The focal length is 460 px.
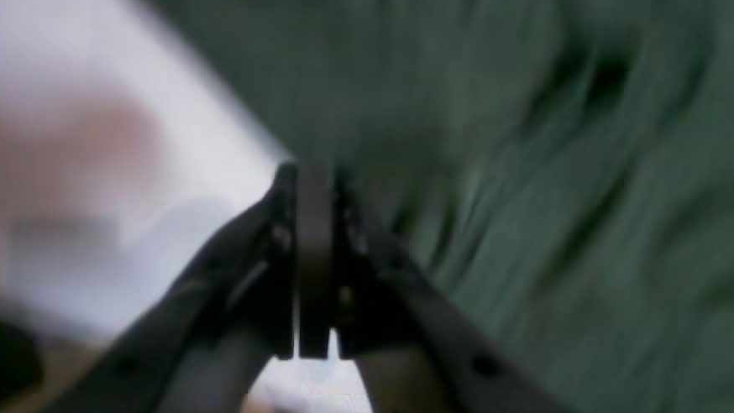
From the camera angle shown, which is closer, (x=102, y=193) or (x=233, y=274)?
(x=233, y=274)

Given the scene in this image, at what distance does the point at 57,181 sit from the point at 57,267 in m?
0.04

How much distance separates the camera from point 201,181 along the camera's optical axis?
0.635 feet

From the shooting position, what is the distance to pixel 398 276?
8.0cm

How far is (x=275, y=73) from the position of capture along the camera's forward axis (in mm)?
189

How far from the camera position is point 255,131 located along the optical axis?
192 mm

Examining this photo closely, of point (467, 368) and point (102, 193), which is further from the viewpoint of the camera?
point (102, 193)

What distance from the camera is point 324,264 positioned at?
96 mm

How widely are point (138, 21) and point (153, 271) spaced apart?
0.357 feet

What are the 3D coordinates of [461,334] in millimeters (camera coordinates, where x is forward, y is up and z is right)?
(69, -19, 14)

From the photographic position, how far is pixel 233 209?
0.642 ft

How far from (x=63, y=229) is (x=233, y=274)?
0.16 metres

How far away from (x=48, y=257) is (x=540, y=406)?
0.21m

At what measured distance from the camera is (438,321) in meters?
0.07

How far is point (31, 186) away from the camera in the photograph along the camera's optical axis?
0.615ft

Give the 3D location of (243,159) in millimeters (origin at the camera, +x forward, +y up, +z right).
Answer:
(194, 21, -54)

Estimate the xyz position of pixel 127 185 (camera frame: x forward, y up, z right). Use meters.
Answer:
(0.191, 0.010, -0.106)

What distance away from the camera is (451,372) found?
0.201 feet

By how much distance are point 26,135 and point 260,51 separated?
0.365 feet

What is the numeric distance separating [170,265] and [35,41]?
11.4 centimetres

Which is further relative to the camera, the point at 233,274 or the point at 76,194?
the point at 76,194
